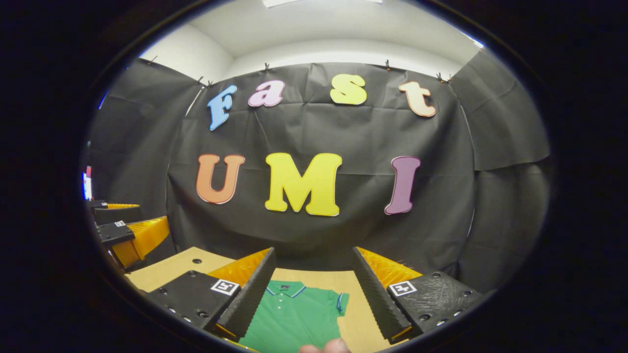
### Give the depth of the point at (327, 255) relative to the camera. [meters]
About 0.711 m.

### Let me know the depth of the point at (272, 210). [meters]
About 0.726 m.

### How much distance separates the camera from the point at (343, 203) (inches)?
About 27.7 in.

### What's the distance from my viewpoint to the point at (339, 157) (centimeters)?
About 72.7 cm.

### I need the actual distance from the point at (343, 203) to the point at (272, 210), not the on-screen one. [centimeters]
About 34.2 cm.

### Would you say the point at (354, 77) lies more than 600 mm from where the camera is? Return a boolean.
True

